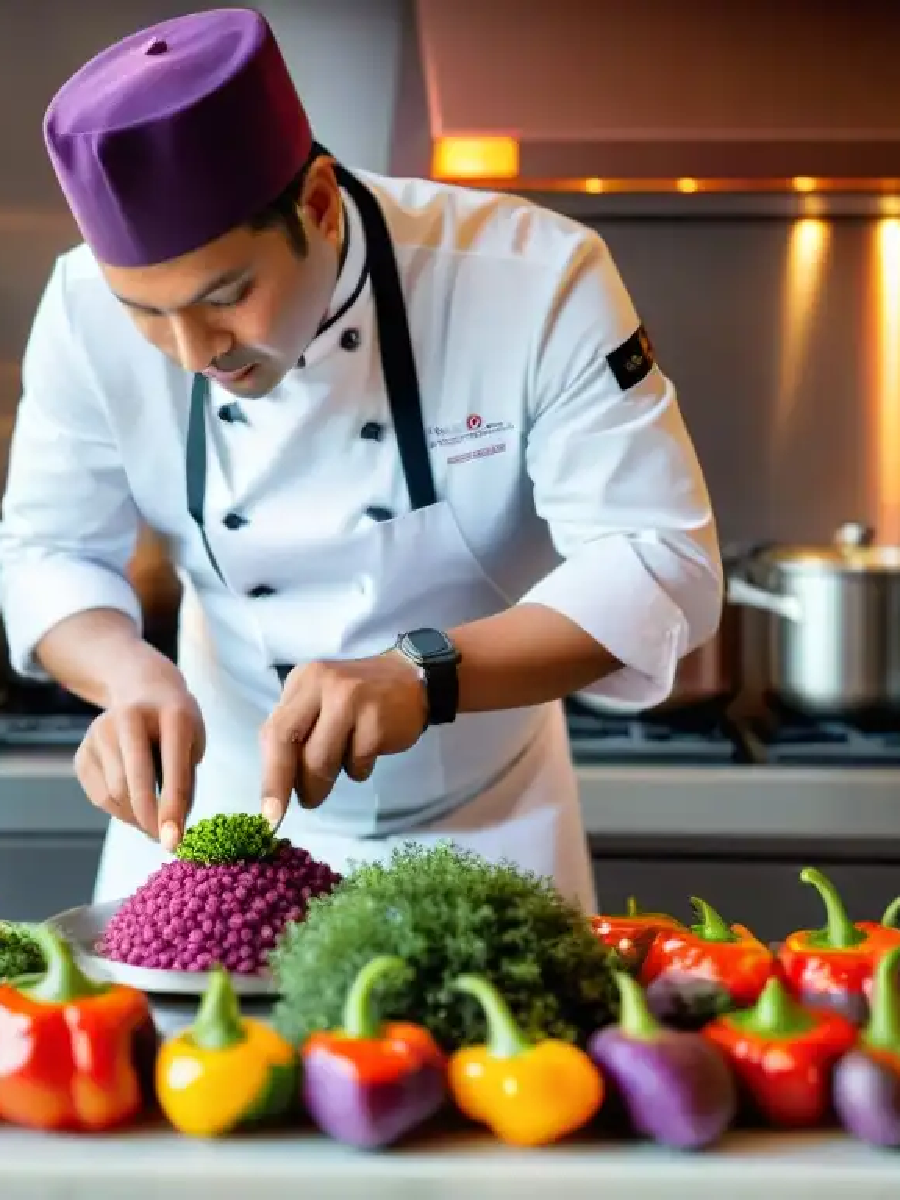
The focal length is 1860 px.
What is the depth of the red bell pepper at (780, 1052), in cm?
106.7
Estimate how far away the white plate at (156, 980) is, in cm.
126.0
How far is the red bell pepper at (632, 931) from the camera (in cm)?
131.1
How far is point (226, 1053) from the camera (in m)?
1.05
